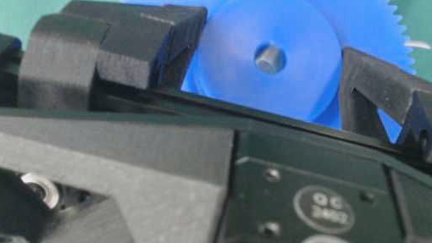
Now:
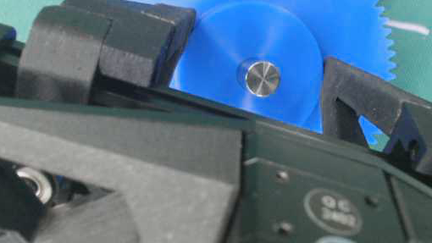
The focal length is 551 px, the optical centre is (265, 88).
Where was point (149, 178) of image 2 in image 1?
moved
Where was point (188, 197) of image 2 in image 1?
moved
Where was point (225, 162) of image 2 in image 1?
moved
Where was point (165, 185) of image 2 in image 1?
moved
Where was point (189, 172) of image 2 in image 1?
moved
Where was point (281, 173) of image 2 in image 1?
moved
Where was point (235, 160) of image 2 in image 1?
moved
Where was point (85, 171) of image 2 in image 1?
moved
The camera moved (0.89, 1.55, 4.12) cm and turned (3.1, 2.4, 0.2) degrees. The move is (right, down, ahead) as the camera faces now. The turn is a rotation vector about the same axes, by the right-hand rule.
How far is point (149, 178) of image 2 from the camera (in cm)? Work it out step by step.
Same point in image 1: it moved, so can't triangulate
Depth by eye ≈ 8.9 cm
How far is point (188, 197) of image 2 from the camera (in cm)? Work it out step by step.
Same point in image 1: it moved, so can't triangulate
Depth by eye ≈ 8.8 cm
